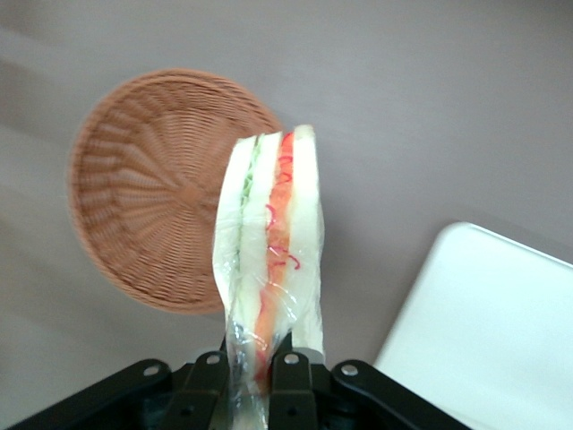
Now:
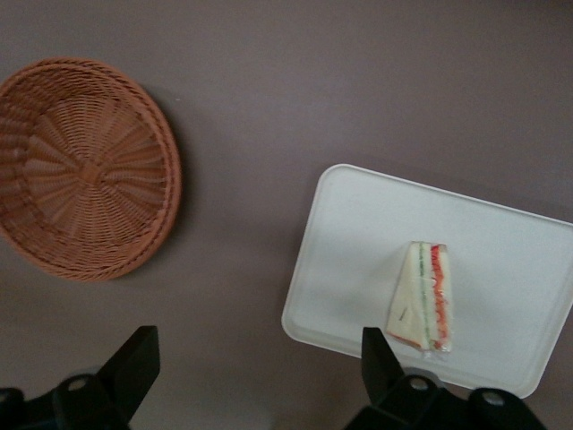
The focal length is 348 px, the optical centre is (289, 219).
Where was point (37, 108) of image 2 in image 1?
[142, 117]
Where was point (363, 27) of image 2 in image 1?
[517, 80]
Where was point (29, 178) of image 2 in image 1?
[119, 189]
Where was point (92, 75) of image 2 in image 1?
[217, 93]
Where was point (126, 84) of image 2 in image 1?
[256, 109]
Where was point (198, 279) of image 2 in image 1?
hidden
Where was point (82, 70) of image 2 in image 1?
[208, 86]
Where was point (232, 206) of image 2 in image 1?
[337, 249]
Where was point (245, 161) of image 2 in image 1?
[360, 204]
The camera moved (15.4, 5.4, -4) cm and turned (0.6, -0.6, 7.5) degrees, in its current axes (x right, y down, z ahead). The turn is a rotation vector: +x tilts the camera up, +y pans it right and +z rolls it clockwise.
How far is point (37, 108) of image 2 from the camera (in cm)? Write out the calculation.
Match in image 1: (142, 117)
Lens distortion: small
Without the rotation = (142, 117) rotated by (-0.6, 0.6, -7.5) degrees = (135, 141)
Disparity in x = 135 − 37 = 98 px
Pixels from centre = 135 − 289 = -154 px
Depth = (focal length × move right − pixels from centre × move ahead) ÷ disparity = (348 × 15.4 − (-154) × (-4)) ÷ 98 = (5359.2 − 616) ÷ 98 = 4743.2 ÷ 98 = 48.4 cm
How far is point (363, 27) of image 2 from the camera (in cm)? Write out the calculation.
Match in image 1: (517, 80)
Lens distortion: small
Without the rotation = (517, 80) rotated by (-0.6, 0.6, -7.5) degrees = (501, 54)
Disparity in x = 501 − 363 = 138 px
Pixels from centre = 501 − 289 = 212 px
Depth = (focal length × move right − pixels from centre × move ahead) ÷ disparity = (348 × 15.4 − 212 × (-4)) ÷ 138 = (5359.2 − (-848)) ÷ 138 = 6207.2 ÷ 138 = 45.0 cm
